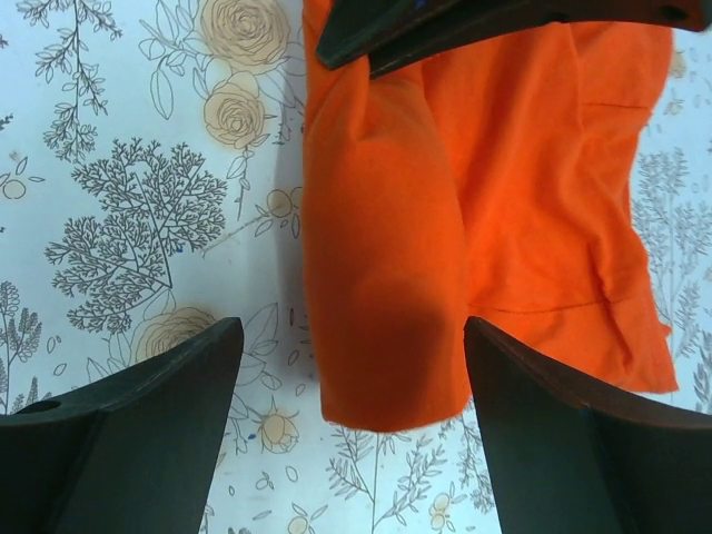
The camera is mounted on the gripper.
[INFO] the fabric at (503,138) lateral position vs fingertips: right by 2.9 in
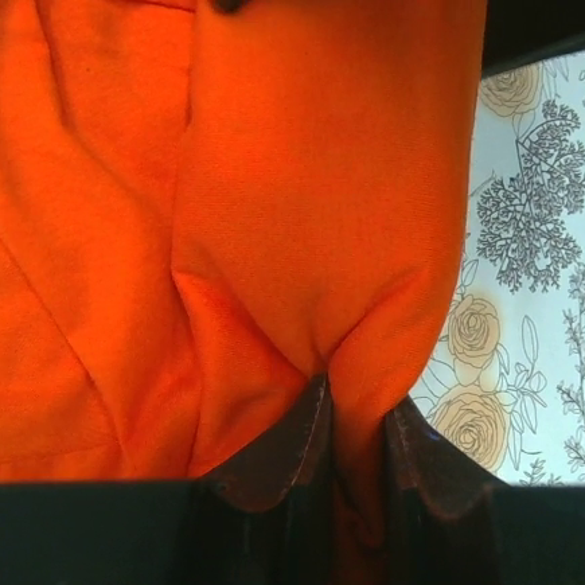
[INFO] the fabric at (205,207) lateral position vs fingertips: left by 1.4 in
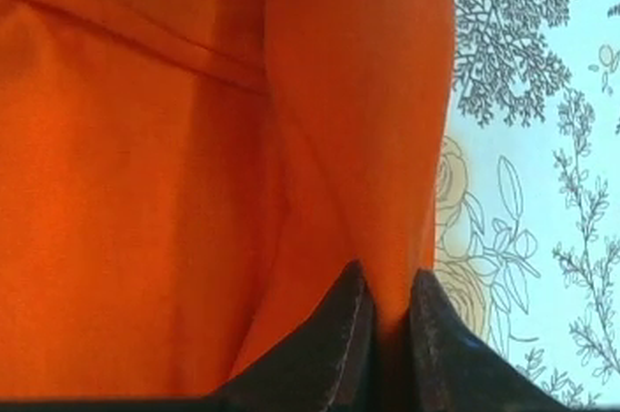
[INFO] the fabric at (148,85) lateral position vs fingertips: left by 2.1 in
